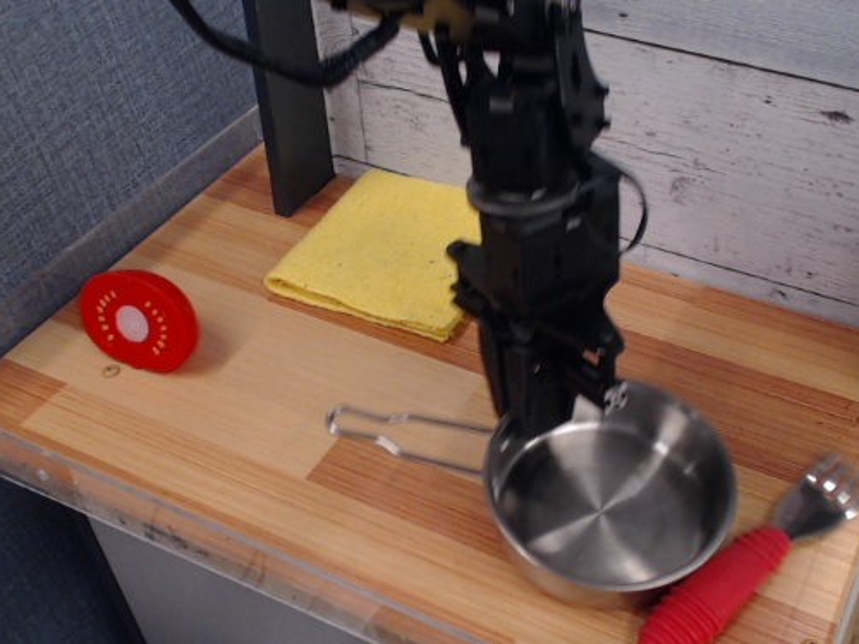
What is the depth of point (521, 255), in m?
0.375
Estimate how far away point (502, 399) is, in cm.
43.2
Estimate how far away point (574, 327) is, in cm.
37.6
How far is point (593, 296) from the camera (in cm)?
39.3
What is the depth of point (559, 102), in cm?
34.3
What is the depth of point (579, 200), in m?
0.378
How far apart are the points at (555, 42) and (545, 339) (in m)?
0.112
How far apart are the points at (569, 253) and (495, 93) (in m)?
0.067
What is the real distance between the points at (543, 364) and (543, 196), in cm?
6.8
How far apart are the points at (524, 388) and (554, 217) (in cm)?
7.0
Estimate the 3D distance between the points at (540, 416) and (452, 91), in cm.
13.0
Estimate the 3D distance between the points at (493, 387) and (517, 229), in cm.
8.3
